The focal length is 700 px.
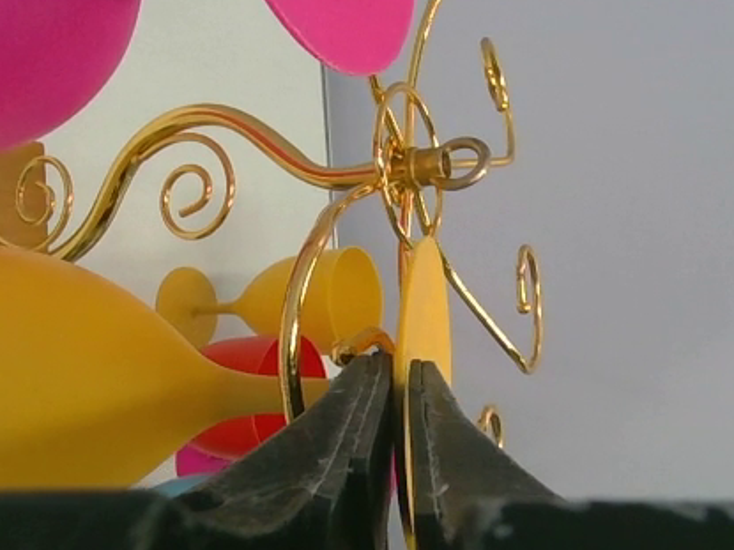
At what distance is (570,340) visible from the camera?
2.583 ft

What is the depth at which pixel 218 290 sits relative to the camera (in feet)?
2.103

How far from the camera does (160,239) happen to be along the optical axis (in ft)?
1.907

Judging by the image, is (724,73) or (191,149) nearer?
(191,149)

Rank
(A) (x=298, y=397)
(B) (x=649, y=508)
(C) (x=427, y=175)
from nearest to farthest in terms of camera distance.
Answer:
(B) (x=649, y=508)
(A) (x=298, y=397)
(C) (x=427, y=175)

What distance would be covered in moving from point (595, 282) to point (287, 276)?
408 millimetres

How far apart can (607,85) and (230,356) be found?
21.60 inches

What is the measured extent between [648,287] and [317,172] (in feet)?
1.976

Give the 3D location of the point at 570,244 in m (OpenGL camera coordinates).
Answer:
(0.235, 0.035, -0.784)

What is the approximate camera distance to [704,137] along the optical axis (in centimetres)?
71.8

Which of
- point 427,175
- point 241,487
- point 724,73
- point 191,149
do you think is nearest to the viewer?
point 241,487

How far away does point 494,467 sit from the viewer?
0.084m

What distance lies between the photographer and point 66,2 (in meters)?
0.160

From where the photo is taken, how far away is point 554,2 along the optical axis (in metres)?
0.783

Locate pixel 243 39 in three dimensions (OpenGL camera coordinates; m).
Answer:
(-0.121, 0.232, -0.699)

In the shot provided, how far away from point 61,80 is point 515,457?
2.428 feet

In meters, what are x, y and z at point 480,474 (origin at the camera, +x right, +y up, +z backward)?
(0.014, -0.024, -0.082)

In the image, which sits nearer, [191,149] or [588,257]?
[191,149]

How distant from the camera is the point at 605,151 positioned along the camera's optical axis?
763 mm

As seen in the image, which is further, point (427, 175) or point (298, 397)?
point (427, 175)

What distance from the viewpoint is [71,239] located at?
0.980 feet

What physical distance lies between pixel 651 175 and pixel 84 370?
722 millimetres
